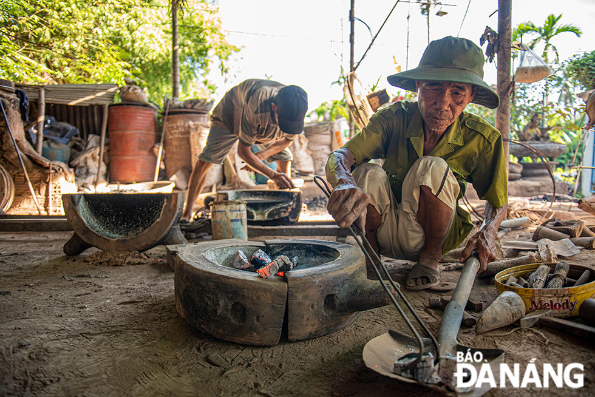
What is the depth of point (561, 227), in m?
3.160
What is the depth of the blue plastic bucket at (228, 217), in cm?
280.9
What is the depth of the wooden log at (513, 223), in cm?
375.2
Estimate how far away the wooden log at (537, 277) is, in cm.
182.3
